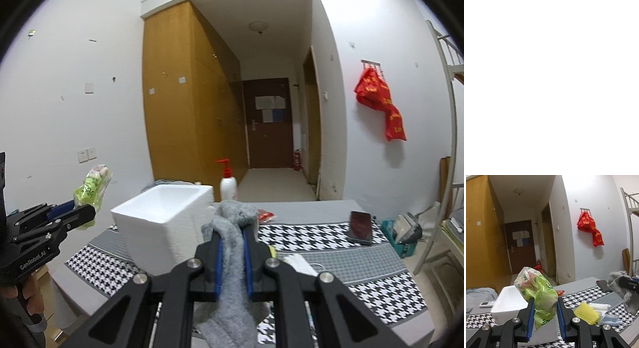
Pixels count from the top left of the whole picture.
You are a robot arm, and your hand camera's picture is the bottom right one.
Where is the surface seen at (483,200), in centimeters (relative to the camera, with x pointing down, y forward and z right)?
(-99.8, 110.2, -102.2)

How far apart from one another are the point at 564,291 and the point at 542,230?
2.733 m

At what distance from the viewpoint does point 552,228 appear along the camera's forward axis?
232.4 cm

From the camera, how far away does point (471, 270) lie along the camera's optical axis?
3.931ft

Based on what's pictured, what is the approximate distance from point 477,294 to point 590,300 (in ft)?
4.676

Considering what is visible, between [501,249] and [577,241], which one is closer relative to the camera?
[577,241]

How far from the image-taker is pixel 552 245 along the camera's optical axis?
297.7 cm

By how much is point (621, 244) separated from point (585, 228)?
117.6 cm

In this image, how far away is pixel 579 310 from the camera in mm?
387

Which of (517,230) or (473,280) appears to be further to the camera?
(517,230)

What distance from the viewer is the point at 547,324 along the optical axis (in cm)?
24.2

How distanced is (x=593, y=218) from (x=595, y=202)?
36.8 cm

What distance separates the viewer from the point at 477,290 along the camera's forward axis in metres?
1.185

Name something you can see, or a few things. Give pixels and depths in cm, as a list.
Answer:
- green tissue pack (540, 291): 10.9 cm

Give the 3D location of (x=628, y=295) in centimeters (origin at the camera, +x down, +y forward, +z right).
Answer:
(5.8, 14.4, 14.5)

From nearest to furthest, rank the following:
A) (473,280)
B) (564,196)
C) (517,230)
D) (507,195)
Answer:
(473,280) → (564,196) → (507,195) → (517,230)

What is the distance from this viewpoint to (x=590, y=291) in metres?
0.586

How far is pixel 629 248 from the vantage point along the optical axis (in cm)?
198.5
